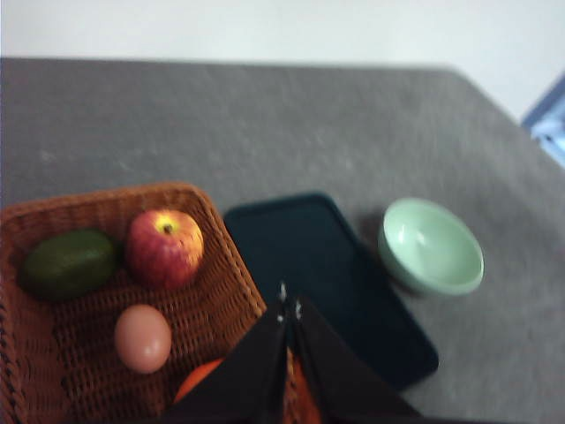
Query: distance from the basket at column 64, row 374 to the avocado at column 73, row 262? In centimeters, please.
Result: 9 centimeters
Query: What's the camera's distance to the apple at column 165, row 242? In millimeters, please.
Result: 356 millimeters
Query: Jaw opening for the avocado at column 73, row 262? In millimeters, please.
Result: 55 millimeters
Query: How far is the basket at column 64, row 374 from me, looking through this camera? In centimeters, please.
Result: 33 centimeters
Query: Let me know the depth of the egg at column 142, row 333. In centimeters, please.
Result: 33 centimeters
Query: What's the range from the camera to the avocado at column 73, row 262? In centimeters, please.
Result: 34 centimeters
